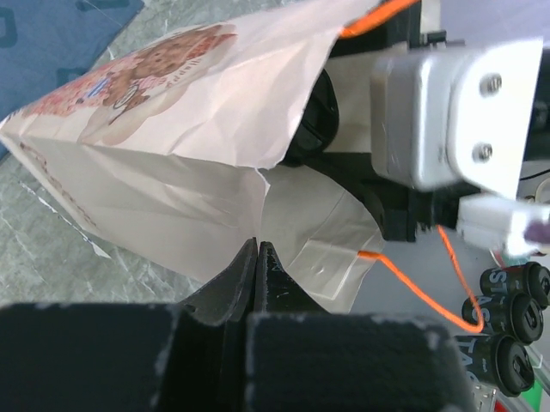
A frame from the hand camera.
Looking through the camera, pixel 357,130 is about 10.6 in away.
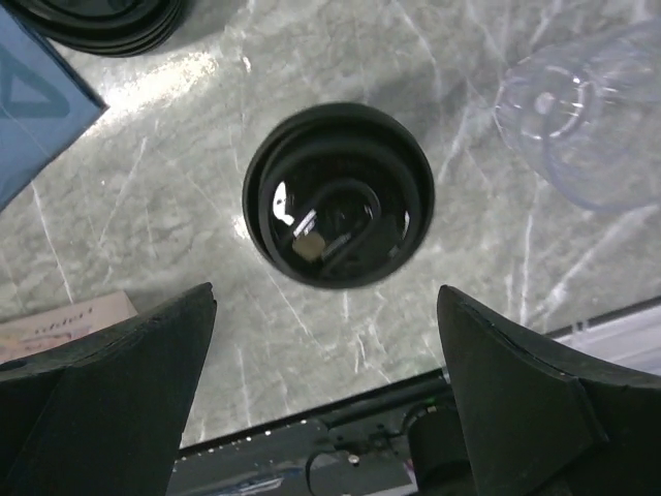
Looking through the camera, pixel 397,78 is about 9.9 in away.
